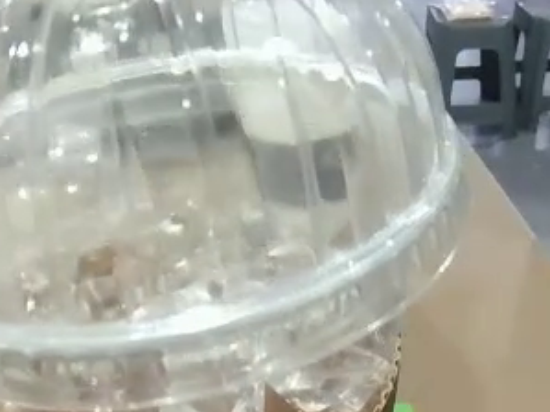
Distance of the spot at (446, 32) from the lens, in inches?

82.3 inches.

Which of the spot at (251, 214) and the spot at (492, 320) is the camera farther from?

The spot at (492, 320).

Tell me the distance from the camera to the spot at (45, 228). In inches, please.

2.9 inches.

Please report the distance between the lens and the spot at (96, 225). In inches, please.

2.9 inches.

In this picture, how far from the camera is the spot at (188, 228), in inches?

3.0 inches.

